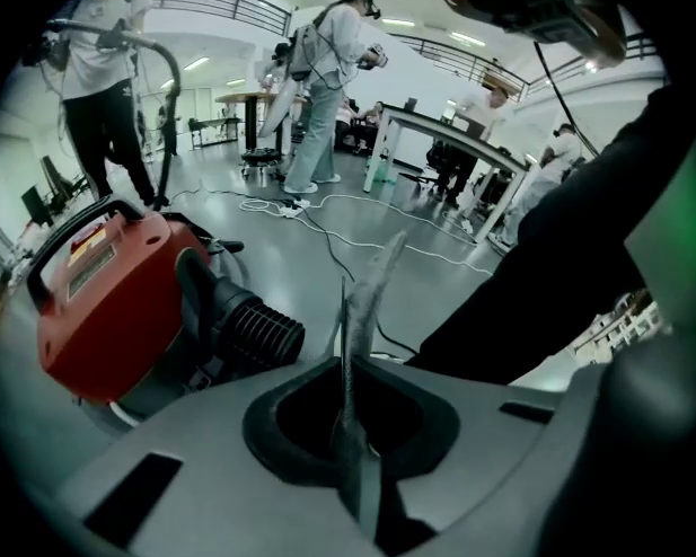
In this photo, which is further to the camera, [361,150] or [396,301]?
[361,150]

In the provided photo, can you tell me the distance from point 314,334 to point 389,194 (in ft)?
5.197

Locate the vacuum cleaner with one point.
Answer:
(100, 295)

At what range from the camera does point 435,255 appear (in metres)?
0.984

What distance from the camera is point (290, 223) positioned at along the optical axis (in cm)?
88.6

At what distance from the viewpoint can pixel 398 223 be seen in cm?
115.6

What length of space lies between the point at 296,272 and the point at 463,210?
94.15 inches

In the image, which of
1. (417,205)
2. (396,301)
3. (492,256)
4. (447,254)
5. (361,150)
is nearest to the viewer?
(396,301)

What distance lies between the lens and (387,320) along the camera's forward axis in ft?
1.983

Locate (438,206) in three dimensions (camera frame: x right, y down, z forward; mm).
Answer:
(1031, -816, 1736)

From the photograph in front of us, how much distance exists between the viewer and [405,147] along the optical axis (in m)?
3.145

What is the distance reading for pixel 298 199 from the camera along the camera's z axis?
1.053 m

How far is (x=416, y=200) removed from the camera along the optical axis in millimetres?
1312

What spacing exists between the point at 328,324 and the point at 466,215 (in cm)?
224.4

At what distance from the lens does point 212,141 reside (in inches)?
98.93

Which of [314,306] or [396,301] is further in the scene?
[396,301]

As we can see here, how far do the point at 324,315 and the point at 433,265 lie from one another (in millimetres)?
691

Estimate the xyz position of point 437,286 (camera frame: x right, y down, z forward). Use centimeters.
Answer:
(44.0, 4.2, 78.9)
